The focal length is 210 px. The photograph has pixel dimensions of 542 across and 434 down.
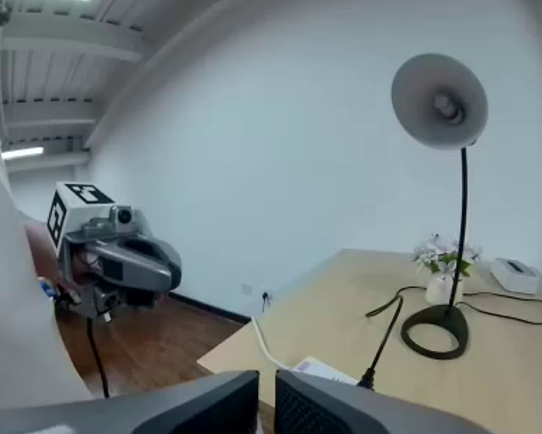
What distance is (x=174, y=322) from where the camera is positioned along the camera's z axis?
1.802 meters

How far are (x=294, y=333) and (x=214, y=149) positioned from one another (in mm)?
1481

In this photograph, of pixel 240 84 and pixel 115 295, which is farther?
pixel 240 84

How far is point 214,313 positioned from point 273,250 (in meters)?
1.043

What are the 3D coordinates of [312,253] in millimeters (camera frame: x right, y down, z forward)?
(250, 213, 1244)

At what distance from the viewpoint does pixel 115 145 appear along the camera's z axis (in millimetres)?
2674

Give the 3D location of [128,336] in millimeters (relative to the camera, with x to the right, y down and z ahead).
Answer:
(-1413, 1100, 1599)

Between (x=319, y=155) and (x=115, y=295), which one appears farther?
(x=319, y=155)

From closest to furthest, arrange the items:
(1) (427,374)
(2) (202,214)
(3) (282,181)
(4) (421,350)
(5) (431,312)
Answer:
(1) (427,374), (4) (421,350), (5) (431,312), (3) (282,181), (2) (202,214)

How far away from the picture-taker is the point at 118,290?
189mm

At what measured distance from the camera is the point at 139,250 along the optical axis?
0.223m

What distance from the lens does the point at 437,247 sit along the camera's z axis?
0.447 m

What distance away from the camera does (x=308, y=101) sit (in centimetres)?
114.6

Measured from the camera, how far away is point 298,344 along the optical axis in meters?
0.380

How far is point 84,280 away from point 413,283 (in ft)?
2.667

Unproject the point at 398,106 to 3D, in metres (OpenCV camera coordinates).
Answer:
(0.193, -0.180, 0.298)

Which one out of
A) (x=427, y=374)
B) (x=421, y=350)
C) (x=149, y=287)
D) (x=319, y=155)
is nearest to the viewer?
(x=149, y=287)

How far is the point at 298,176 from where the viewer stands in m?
1.240

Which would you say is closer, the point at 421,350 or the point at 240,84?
the point at 421,350

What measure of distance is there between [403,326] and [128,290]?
513 mm

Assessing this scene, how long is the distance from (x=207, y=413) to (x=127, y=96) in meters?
3.317

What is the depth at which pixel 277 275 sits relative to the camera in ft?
4.628

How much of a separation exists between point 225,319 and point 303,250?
43.06 inches
